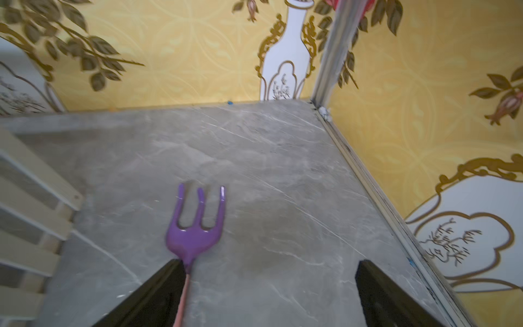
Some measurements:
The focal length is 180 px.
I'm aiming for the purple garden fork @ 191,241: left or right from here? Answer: Pretty sure it's left.
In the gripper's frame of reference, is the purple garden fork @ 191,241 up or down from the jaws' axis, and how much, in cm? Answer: Move the gripper 10.9 centimeters down.
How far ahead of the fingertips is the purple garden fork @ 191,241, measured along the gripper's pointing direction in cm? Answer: Around 11.5 centimeters to go.
